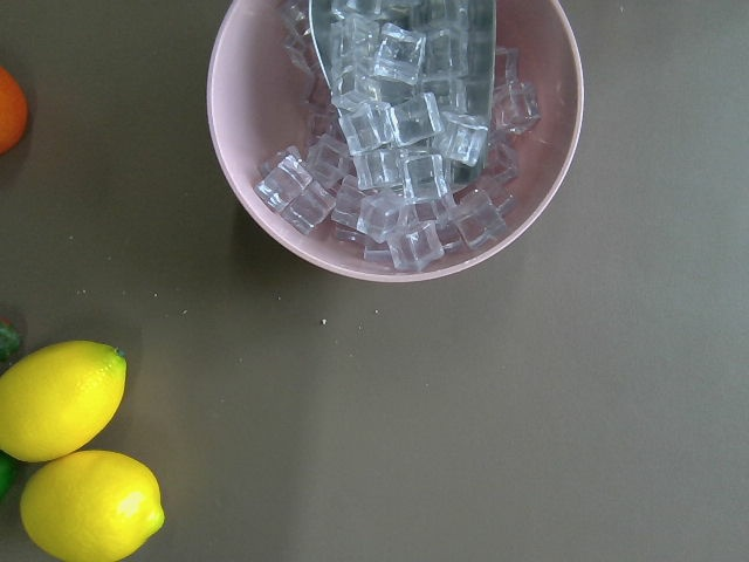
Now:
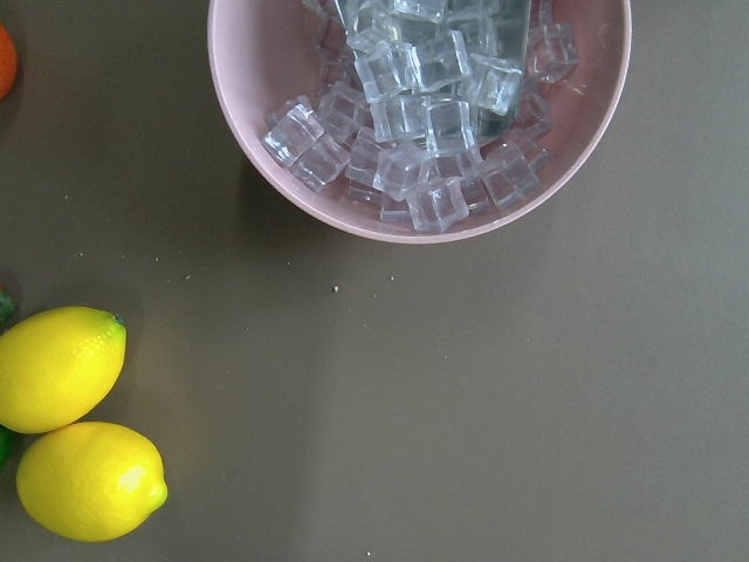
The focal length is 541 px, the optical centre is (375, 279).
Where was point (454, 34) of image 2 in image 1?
[427, 97]
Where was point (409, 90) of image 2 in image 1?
[388, 144]
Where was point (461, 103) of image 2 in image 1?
[434, 157]
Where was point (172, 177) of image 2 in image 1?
[171, 219]
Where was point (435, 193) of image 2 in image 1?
[413, 236]
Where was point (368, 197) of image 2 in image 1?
[353, 237]
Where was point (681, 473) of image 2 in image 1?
[650, 493]
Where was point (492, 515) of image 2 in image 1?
[473, 536]
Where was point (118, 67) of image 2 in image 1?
[122, 118]
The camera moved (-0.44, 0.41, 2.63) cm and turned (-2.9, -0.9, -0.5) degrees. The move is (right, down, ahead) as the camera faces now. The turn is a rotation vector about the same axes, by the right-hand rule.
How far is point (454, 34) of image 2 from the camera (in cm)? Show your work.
Match in image 1: (427, 97)
Lens distortion: small
Without the rotation = (427, 97) rotated by (2.9, 0.9, 0.5) degrees = (438, 66)
Disparity in y = 66 - 34 = 32 px
Pixels from centre = 66 - 279 = -213 px
Depth = (focal length * move down - pixels from centre * move ahead) / disparity = (541 * 0.41 - (-213) * 2.63) / 32 = (221.81 - (-560.19)) / 32 = 782 / 32 = 24.4 cm
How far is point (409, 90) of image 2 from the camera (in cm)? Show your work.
Match in image 1: (388, 144)
Lens distortion: small
Without the rotation = (388, 144) rotated by (2.9, 0.9, 0.5) degrees = (398, 115)
Disparity in y = 115 - 90 = 25 px
Pixels from centre = 115 - 279 = -164 px
Depth = (focal length * move down - pixels from centre * move ahead) / disparity = (541 * 0.41 - (-164) * 2.63) / 25 = (221.81 - (-431.32)) / 25 = 653.13 / 25 = 26.1 cm
